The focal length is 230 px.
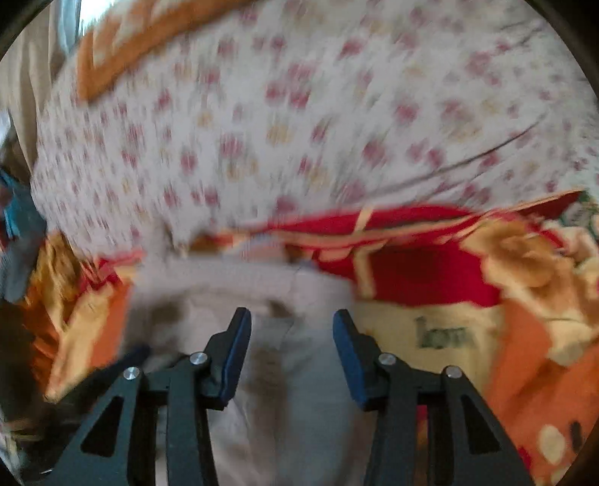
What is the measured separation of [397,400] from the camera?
53 millimetres

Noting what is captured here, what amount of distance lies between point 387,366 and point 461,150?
234mm

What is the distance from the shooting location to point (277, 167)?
0.236m

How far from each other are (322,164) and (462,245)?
159 millimetres

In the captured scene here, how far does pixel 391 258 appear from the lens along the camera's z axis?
19.5 centimetres

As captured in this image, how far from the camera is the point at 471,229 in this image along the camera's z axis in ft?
0.590

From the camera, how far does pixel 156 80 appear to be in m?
0.222

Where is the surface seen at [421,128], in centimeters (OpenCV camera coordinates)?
(12.6, -11.9, 19.4)

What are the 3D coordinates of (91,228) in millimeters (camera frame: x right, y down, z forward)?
(-420, -36, 329)

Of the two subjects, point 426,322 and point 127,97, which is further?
point 127,97

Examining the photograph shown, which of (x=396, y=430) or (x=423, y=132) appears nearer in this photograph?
(x=396, y=430)

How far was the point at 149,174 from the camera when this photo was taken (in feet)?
0.877

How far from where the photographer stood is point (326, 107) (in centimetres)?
21.0

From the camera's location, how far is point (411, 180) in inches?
8.45

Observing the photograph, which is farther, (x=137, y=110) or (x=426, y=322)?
(x=137, y=110)

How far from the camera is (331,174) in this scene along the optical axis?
0.228 metres

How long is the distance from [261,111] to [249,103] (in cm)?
1.9

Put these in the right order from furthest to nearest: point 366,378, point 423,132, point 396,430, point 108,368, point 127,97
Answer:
point 127,97 > point 423,132 > point 108,368 > point 366,378 > point 396,430

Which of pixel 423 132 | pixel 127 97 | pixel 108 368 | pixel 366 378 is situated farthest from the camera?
pixel 127 97

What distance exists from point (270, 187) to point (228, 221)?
7.0 cm

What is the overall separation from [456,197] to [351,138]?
13.4 cm

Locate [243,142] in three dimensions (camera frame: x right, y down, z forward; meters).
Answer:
(-0.061, -0.112, 0.234)

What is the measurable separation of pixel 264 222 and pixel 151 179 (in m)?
0.178
